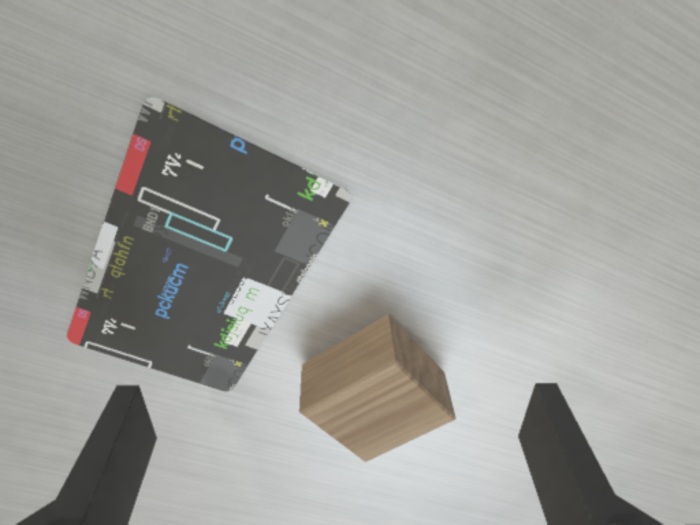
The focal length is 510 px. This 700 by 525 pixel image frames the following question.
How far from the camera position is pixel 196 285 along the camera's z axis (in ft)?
0.480

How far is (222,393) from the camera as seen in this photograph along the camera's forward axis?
175 mm

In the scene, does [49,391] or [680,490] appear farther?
[680,490]

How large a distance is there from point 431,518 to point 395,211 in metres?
0.160

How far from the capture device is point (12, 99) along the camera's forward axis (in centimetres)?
11.5

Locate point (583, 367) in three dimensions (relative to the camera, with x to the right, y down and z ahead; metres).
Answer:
(0.079, 0.036, 0.174)

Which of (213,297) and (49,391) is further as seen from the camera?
(49,391)

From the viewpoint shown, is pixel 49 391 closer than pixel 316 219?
No

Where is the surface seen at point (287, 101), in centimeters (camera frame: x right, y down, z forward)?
(-1.4, -3.7, 11.8)

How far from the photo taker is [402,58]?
0.113m

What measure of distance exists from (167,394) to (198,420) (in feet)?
0.054

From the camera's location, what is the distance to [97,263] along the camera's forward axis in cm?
14.1

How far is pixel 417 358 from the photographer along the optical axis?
6.13 inches

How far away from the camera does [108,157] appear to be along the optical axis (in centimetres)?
12.4

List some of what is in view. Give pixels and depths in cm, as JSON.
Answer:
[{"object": "block", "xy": [375, 390], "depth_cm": 14.6}, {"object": "card", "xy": [200, 249], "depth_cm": 13.9}]

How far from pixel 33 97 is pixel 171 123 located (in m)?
0.030

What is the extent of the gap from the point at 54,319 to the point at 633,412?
20.0 cm

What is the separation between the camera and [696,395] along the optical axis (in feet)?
0.606
